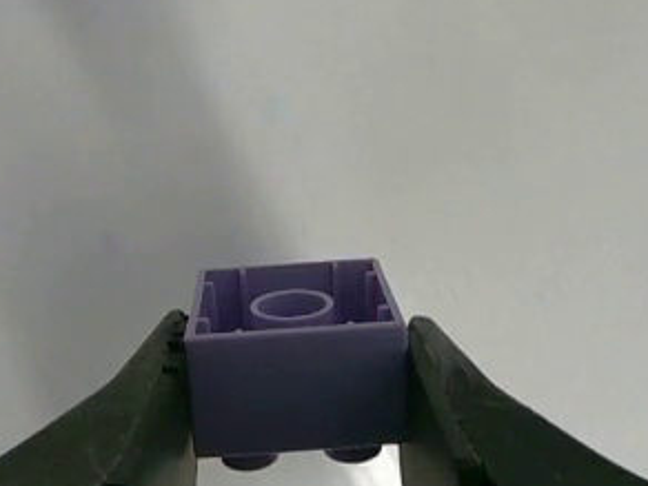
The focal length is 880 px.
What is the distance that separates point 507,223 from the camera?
0.948ft

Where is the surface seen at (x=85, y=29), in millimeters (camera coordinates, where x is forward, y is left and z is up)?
(284, 79, 71)

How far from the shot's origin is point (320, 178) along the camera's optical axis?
0.29 m

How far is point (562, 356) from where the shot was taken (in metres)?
0.29

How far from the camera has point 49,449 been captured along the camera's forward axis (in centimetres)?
9.1

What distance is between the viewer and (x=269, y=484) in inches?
10.89

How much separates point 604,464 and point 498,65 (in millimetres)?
224

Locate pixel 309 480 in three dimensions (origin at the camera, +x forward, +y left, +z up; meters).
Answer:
(0.277, 0.005, -0.074)

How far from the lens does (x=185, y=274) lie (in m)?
0.28

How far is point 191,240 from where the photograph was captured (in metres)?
0.28

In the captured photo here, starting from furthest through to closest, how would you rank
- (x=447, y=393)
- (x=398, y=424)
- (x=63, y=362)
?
(x=63, y=362), (x=398, y=424), (x=447, y=393)

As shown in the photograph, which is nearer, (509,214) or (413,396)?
(413,396)

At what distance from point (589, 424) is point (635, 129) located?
100 mm

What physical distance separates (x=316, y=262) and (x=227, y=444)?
1.83 inches

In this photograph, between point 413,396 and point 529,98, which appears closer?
point 413,396

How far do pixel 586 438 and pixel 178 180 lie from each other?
156mm

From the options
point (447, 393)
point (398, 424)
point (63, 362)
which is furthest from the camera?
point (63, 362)

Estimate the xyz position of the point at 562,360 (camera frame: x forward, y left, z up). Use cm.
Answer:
(28.7, -7.8, -3.8)

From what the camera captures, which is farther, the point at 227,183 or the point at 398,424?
the point at 227,183

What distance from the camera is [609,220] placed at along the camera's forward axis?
0.957ft

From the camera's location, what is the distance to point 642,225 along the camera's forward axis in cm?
29.2

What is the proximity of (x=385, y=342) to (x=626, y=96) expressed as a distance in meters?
0.20
